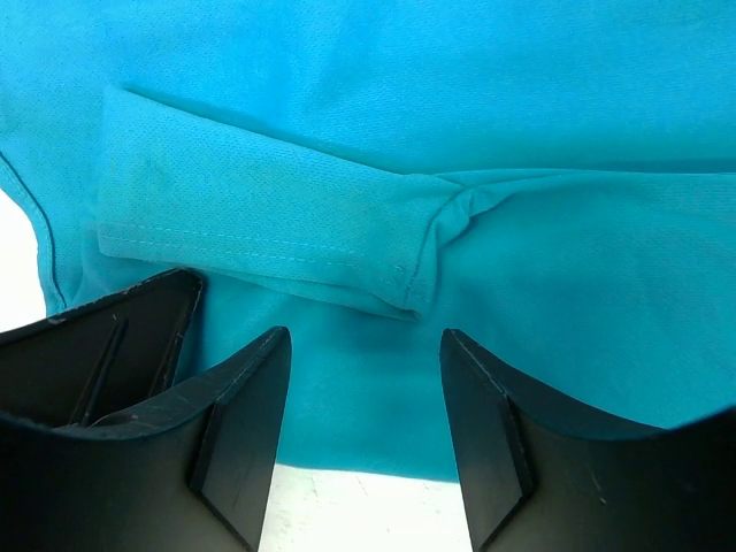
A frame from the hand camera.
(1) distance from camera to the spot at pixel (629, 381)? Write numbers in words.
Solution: one hundred sixty-two millimetres
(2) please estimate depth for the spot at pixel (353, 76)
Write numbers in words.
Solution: one hundred sixty-nine millimetres
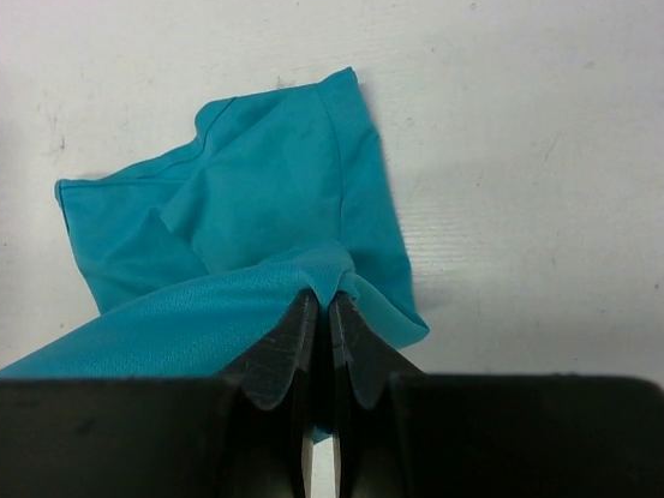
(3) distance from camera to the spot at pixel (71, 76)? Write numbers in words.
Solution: three hundred eighty-three millimetres
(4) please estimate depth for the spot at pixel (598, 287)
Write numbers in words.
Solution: two hundred eighty-four millimetres
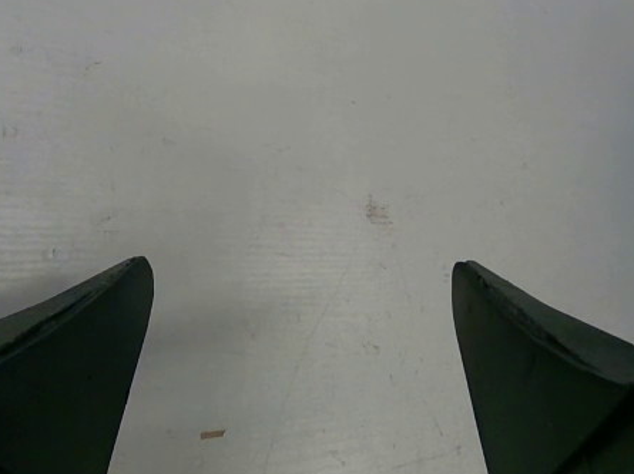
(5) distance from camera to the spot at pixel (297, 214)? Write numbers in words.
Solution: two hundred fifty-three millimetres
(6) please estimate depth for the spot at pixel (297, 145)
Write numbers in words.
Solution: two hundred fifty-seven millimetres
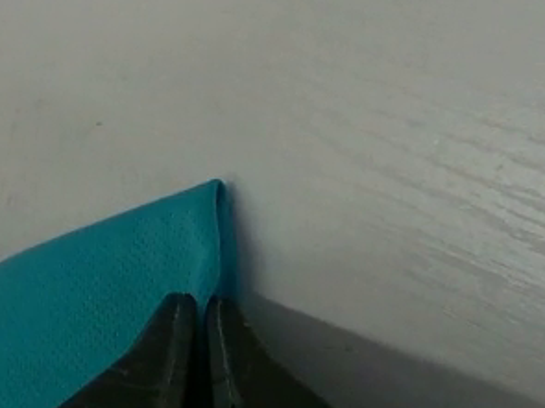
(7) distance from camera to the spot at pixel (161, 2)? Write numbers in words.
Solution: one hundred sixty-nine millimetres
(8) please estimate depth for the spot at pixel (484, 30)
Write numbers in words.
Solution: one hundred twenty-four millimetres
